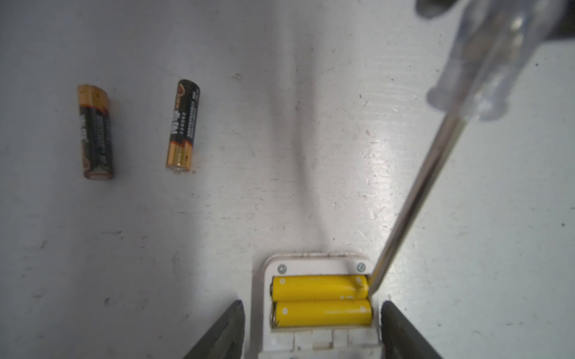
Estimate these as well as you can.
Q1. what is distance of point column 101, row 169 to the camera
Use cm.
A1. About 9.4 cm.

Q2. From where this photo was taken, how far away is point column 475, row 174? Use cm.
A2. About 11.9 cm.

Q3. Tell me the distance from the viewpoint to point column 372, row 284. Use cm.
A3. About 8.5 cm.

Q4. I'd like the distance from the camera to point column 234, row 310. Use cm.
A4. About 8.0 cm.

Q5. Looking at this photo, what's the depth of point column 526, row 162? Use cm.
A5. About 12.4 cm.

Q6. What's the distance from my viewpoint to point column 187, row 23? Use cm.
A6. About 11.3 cm.

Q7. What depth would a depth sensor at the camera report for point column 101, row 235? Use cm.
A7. About 9.5 cm.

